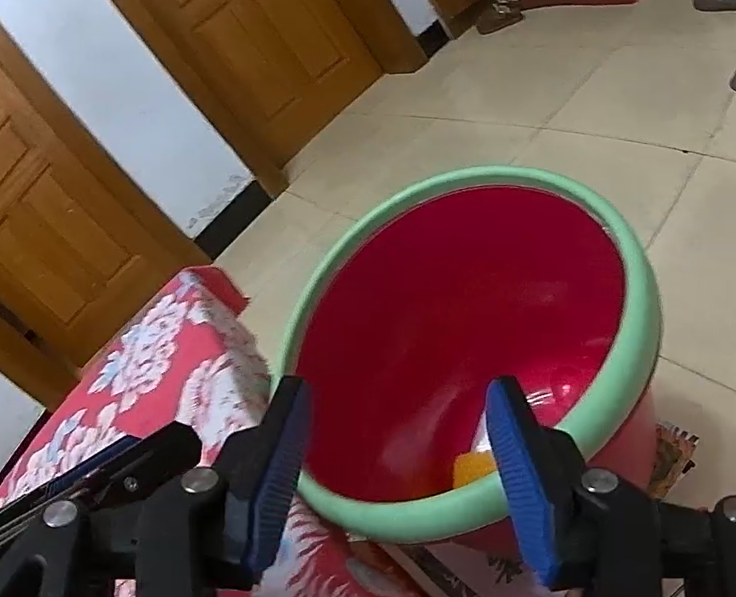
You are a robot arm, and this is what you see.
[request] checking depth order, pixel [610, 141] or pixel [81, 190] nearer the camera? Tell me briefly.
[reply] Pixel [610, 141].
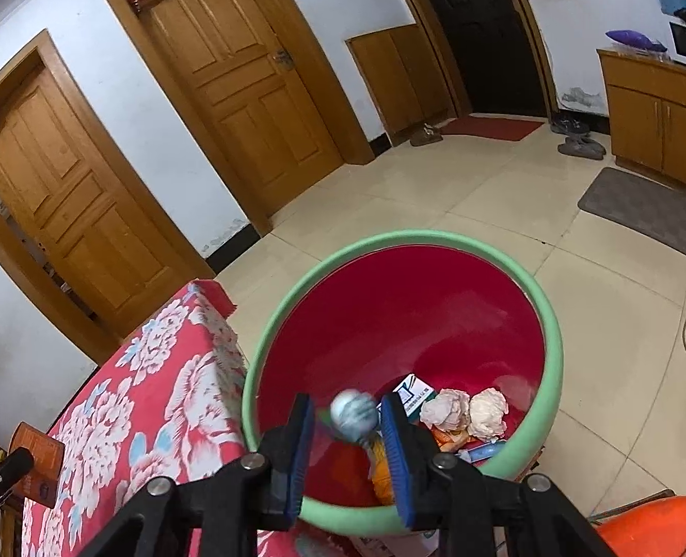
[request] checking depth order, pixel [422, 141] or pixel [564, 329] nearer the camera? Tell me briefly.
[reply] Pixel [564, 329].
